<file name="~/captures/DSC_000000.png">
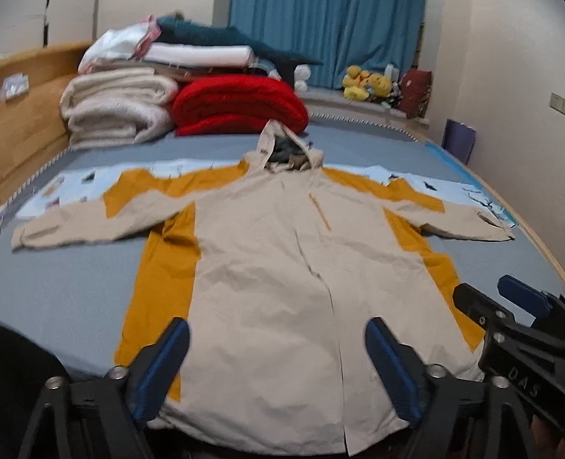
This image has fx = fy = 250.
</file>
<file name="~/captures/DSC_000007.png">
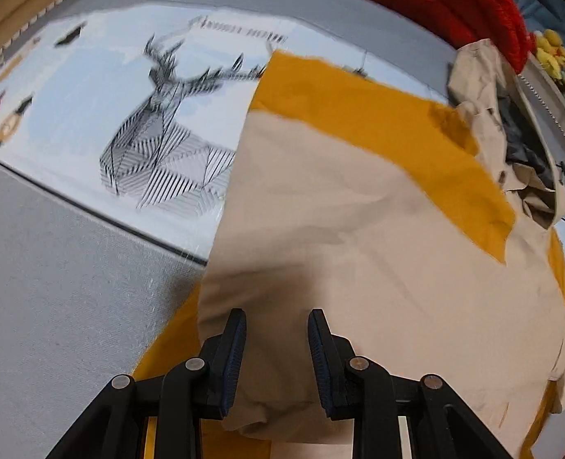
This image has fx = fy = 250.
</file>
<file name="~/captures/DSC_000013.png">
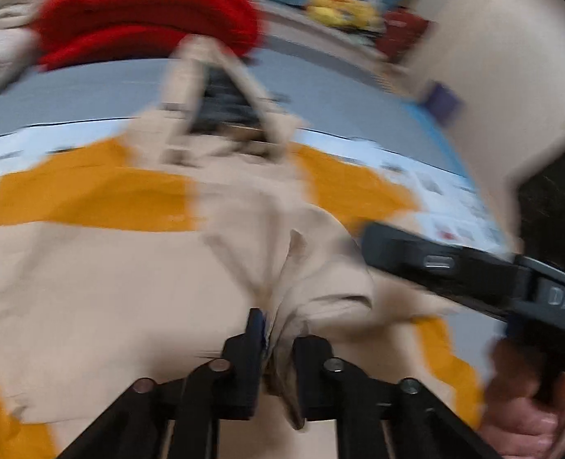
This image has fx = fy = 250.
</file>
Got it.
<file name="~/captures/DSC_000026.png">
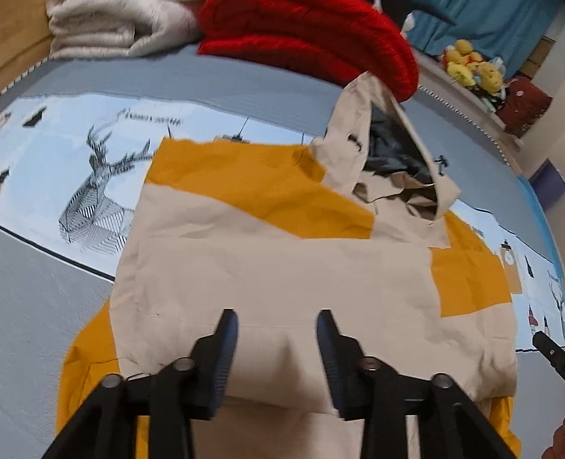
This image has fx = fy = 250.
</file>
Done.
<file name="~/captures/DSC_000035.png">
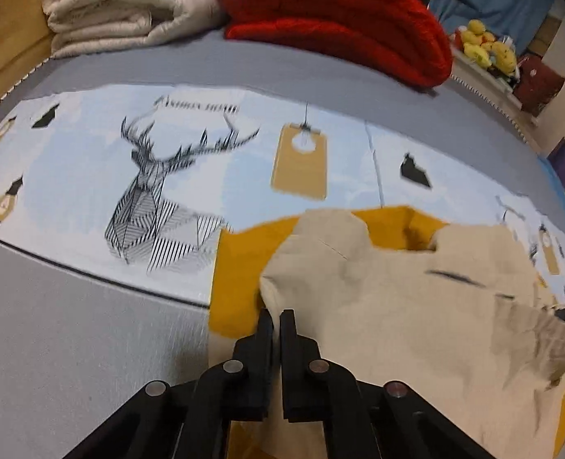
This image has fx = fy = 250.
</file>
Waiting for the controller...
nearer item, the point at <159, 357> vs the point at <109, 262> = the point at <159, 357>
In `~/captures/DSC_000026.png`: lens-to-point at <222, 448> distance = 13.7 centimetres
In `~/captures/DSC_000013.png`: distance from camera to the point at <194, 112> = 31.5 centimetres
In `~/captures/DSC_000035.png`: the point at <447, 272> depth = 17.8 centimetres
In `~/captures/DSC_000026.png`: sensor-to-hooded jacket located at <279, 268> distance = 23.6 centimetres
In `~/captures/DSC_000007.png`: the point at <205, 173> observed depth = 17.0 centimetres
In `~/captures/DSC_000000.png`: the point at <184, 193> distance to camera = 59.8 centimetres
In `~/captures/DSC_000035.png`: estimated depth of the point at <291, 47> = 47.9 centimetres
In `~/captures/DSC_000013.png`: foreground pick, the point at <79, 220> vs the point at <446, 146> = the point at <79, 220>
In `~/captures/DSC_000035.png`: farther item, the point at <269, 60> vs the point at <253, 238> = the point at <269, 60>
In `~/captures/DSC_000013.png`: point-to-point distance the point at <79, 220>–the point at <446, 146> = 113.6 centimetres
